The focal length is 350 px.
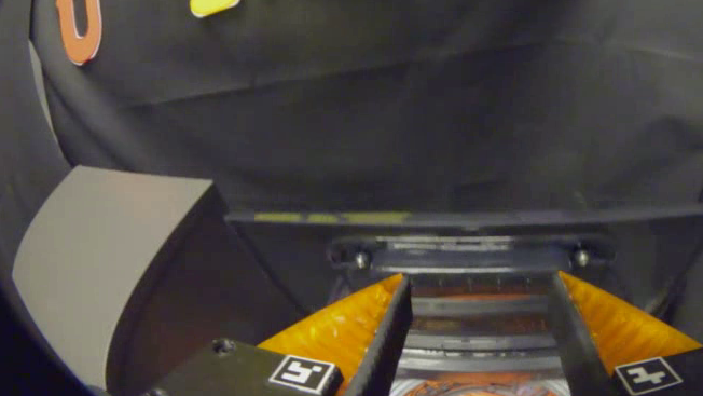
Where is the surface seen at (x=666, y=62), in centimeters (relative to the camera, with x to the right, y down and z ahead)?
(42.4, -21.3, 29.6)

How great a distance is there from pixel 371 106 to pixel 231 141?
1.031 feet

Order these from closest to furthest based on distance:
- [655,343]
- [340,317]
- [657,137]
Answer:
1. [655,343]
2. [340,317]
3. [657,137]

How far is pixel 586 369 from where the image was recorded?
72mm

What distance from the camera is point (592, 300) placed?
4.13 inches

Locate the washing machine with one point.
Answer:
[479, 260]

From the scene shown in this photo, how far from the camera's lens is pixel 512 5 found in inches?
13.67

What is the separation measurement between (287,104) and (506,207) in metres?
0.427

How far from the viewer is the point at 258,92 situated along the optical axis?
562 millimetres

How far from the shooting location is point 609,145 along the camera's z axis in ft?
1.380

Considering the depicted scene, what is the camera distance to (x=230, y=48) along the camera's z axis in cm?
51.7

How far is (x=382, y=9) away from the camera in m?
0.406

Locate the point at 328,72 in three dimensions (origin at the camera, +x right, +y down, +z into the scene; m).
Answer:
(-0.046, -0.211, 0.501)

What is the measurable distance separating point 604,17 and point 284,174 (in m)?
0.621

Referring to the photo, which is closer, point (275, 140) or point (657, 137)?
point (657, 137)

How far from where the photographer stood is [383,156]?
0.575 meters

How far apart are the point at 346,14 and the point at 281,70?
0.151m
